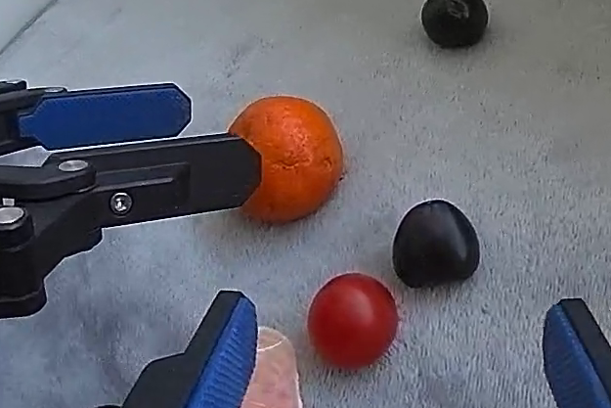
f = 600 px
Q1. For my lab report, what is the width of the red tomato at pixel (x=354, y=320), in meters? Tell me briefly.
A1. The real-world width of the red tomato at pixel (x=354, y=320) is close to 0.025 m.

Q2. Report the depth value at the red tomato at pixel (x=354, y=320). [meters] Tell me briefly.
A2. The red tomato at pixel (x=354, y=320) sits 0.149 m from the camera.

